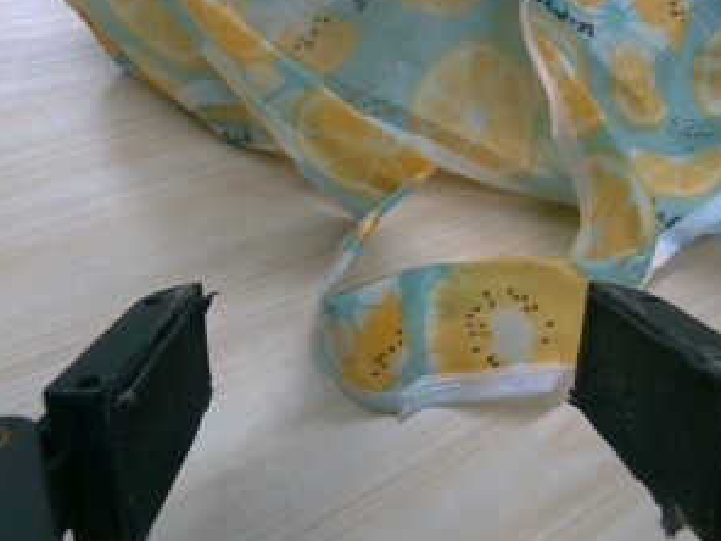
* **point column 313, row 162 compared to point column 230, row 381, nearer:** Point column 230, row 381.
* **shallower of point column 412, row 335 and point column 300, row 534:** Point column 300, row 534.
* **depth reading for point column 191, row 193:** 175 millimetres.
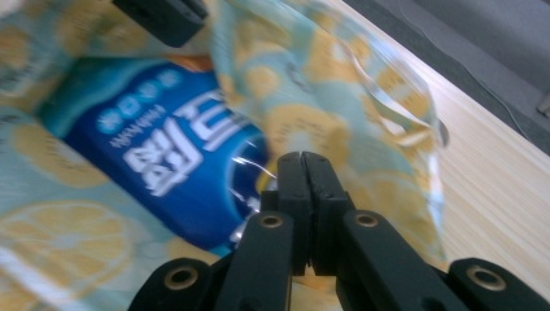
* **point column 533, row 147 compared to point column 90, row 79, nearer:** Point column 90, row 79.
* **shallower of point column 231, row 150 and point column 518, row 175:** Point column 231, row 150.
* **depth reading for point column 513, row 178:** 275 millimetres.
